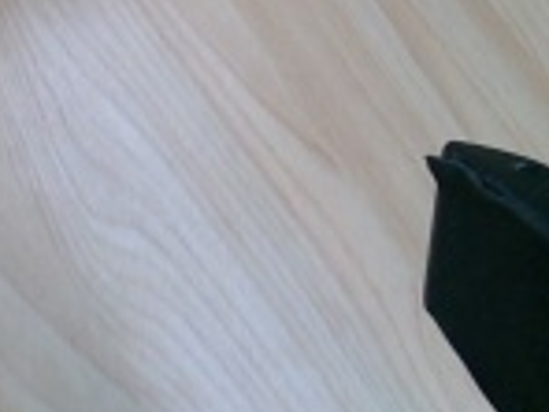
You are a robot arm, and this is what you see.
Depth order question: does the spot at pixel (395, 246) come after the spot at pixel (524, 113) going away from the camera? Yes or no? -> No
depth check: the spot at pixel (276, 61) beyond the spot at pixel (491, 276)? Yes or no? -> Yes
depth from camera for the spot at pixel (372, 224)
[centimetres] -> About 27.4 cm
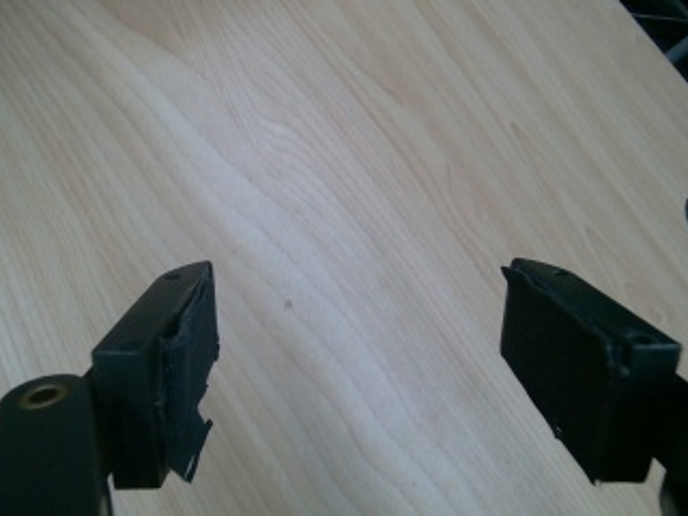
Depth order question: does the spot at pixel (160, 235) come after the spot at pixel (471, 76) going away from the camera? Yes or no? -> No
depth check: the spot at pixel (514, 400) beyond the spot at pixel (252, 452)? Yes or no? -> Yes
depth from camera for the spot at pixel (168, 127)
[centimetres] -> About 21.6 cm
